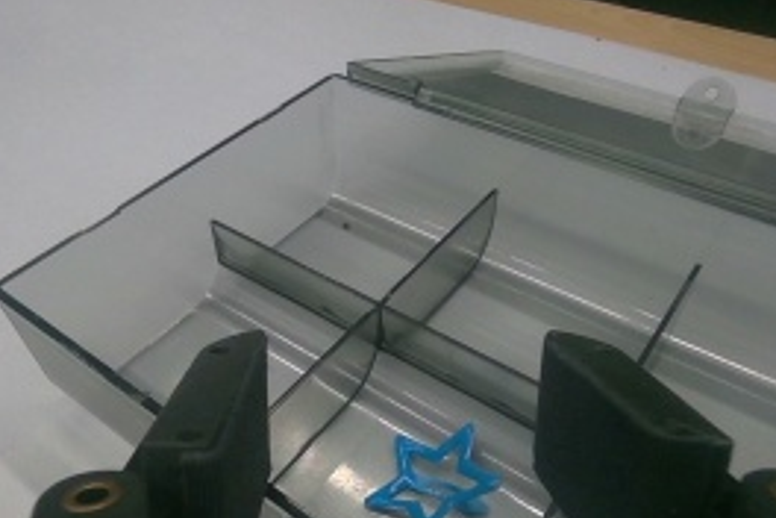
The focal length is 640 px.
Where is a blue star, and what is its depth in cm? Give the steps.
Position in the image: (462, 498)
Edges: (365, 503), (475, 462)
Size in the image = sqrt((475 - 365)^2 + (503 - 462)^2) = 117 px
Actual size ≈ 2.7 cm
Distance from the camera = focal length * actual size / size in the image = 640 * 2.7 / 117 = 14.8 cm
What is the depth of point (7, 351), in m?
0.191
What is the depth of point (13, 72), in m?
0.321
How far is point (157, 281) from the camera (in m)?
0.178
